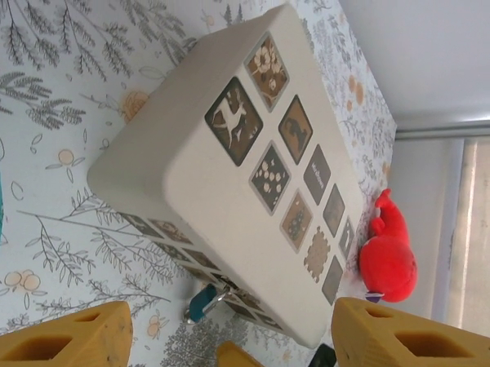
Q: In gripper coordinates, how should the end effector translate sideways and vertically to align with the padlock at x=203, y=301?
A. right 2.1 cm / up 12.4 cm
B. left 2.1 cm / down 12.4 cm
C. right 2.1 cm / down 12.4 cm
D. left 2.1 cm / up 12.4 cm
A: B
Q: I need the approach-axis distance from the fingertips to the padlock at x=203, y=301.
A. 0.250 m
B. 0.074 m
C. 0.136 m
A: C
